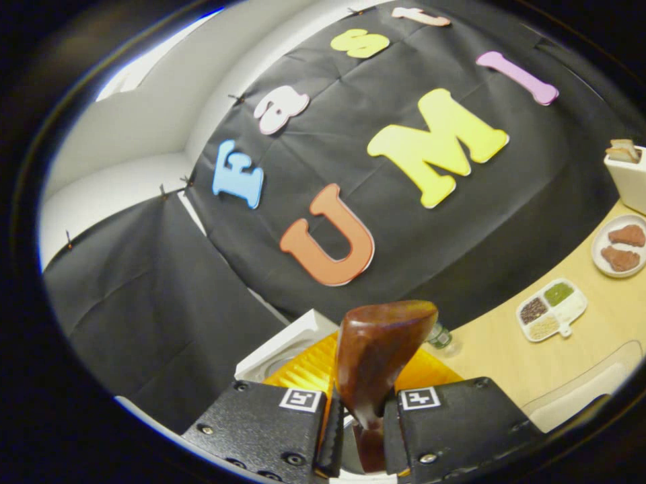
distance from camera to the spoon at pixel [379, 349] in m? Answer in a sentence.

The camera depth at the spoon at pixel [379, 349] is 0.054 metres.

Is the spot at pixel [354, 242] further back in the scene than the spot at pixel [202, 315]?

no

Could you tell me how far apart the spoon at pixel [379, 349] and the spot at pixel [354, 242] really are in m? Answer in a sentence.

The actual distance between the spoon at pixel [379, 349] and the spot at pixel [354, 242] is close to 0.628 metres.

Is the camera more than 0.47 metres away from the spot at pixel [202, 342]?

yes

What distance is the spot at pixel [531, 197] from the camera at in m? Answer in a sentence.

In this image, the depth of the spot at pixel [531, 197] is roughly 0.380 metres.

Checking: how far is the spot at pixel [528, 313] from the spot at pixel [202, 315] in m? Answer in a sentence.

The real-world distance between the spot at pixel [528, 313] and the spot at pixel [202, 315] is approximately 1.248 metres.

